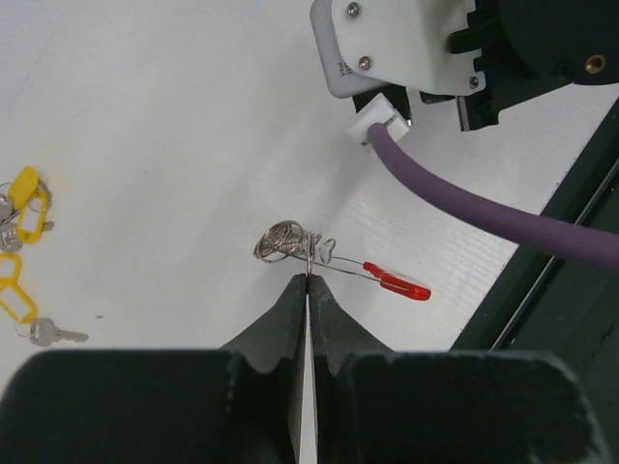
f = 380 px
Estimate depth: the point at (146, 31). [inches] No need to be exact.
13 inches
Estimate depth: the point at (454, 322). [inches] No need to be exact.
13 inches
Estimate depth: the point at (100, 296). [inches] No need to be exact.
13 inches
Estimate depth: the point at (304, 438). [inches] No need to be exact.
4 inches
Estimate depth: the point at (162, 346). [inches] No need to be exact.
13 inches
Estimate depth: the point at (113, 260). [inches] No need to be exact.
13 inches
